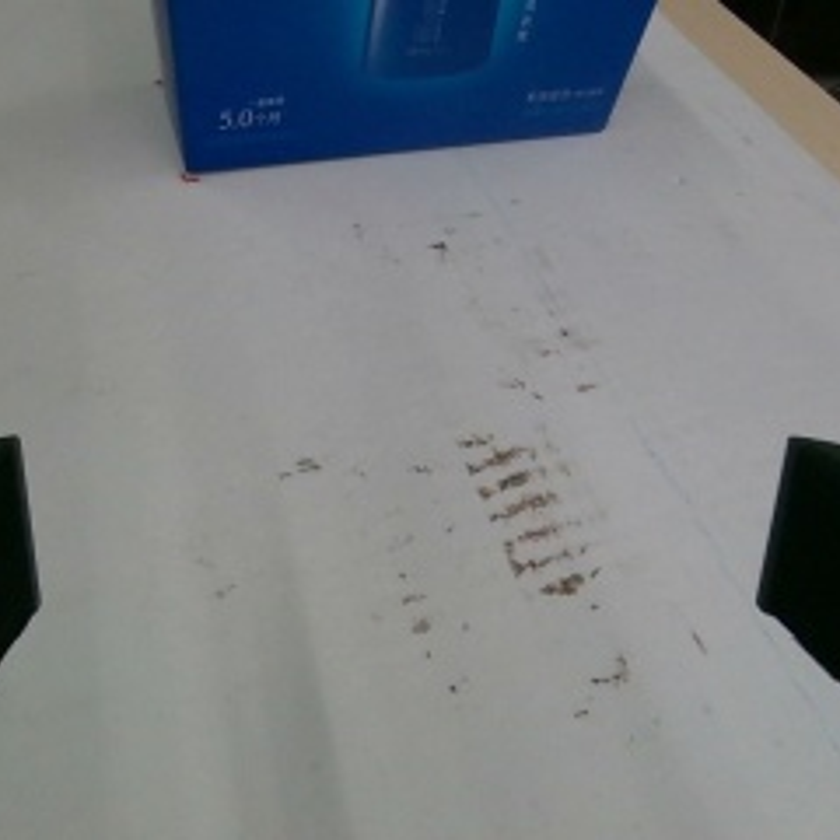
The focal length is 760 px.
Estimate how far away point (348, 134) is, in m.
0.401
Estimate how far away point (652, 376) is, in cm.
33.0
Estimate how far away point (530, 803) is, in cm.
22.6
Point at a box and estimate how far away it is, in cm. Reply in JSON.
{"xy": [316, 78], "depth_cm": 37.1}
